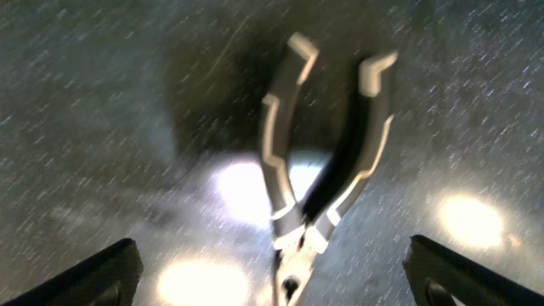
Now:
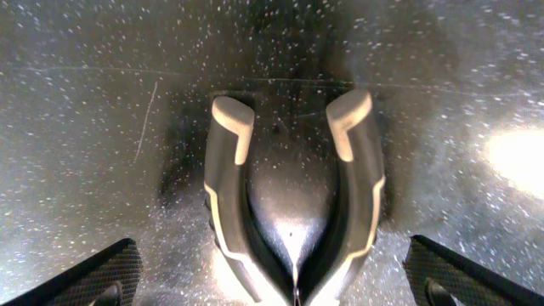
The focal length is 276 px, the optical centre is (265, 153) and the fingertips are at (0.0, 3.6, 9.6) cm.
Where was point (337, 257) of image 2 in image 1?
[349, 176]
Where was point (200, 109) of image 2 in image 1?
[272, 44]
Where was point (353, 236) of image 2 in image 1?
[365, 156]
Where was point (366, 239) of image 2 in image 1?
[374, 160]
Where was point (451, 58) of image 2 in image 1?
[442, 49]
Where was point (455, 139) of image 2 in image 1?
[435, 108]
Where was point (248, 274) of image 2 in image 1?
[281, 180]
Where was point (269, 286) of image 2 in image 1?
[290, 198]
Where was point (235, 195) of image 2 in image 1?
[292, 108]
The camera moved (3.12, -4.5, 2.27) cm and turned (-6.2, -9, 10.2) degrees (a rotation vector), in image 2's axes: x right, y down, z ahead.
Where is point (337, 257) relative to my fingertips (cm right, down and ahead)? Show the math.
Match in image 1: (349, 176)
Lens distortion: small
Without the rotation = (349, 176) rotated by (6.2, 9, -10.2) degrees = (399, 126)
Shift in y = 126 - 257 = -131 px
Pixels from centre = 126 - 153 = -27 px
Depth = (focal length * move down - pixels from centre * move ahead) / shift = (276 * (-4.5) - (-27) * 2.27) / (-131) = (-1242 - (-61.29)) / (-131) = -1180.71 / (-131) = 9.0 cm
Right of the camera = (x - centre x) * depth / focal length = (337 - 265) * 9.0 / 276 = 2.3 cm
Down from the camera = (y - centre y) * depth / focal length = (257 - 153) * 9.0 / 276 = 3.4 cm
From the fingertips = (right, down, depth) - fingertips = (2.3, 3.4, 9.0) - (0.0, 3.6, 9.6) = (2.3, -0.2, -0.6) cm
Is that point where the fingertips would close? maybe
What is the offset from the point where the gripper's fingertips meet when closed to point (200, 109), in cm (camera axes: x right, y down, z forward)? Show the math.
Match in image 1: (272, 44)
Lens distortion: small
Without the rotation = (272, 44) rotated by (6.2, 9, -10.2) degrees = (294, 3)
Shift in y = 3 - 109 = -106 px
Pixels from centre = 3 - 153 = -150 px
Depth = (focal length * move down - pixels from centre * move ahead) / shift = (276 * (-4.5) - (-150) * 2.27) / (-106) = (-1242 - (-340.5)) / (-106) = -901.5 / (-106) = 8.5 cm
Right of the camera = (x - centre x) * depth / focal length = (200 - 265) * 8.5 / 276 = -2.0 cm
Down from the camera = (y - centre y) * depth / focal length = (109 - 153) * 8.5 / 276 = -1.4 cm
From the fingertips = (right, down, depth) - fingertips = (-2.0, -1.4, 8.5) - (0.0, 3.6, 9.6) = (-2.0, -5.0, -1.1) cm
Is that point where the fingertips would close? no
